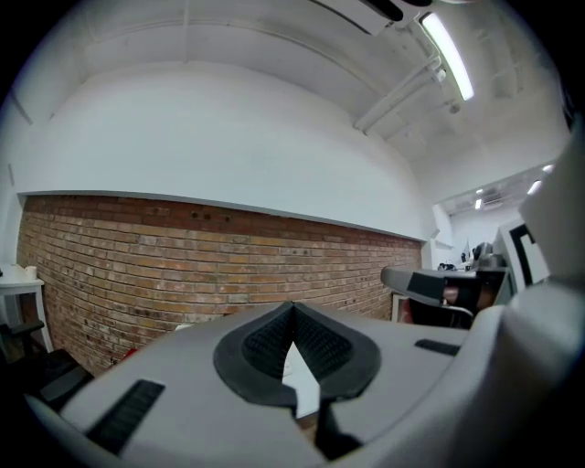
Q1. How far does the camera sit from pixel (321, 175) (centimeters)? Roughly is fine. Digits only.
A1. 101

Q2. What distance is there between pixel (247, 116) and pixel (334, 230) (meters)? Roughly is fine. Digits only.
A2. 1.15

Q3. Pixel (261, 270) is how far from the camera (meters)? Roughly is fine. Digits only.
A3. 0.83

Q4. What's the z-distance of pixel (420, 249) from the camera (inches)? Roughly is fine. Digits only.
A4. 80

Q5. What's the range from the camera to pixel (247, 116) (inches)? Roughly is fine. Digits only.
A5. 33

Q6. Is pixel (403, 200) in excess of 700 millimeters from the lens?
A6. Yes.

